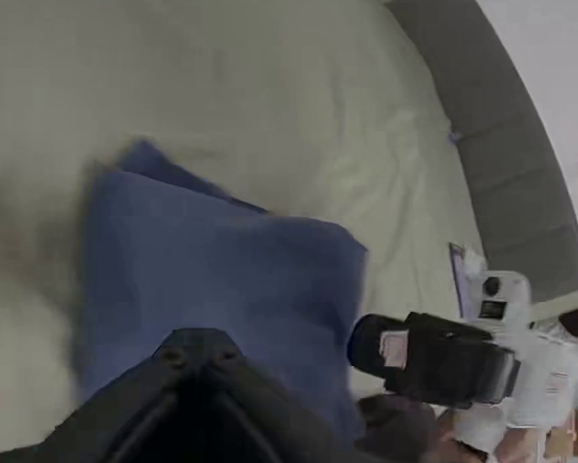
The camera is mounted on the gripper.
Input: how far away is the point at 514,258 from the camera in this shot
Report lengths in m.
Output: 0.910 m
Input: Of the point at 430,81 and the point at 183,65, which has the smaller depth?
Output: the point at 183,65
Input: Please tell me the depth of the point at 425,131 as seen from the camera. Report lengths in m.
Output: 0.829 m
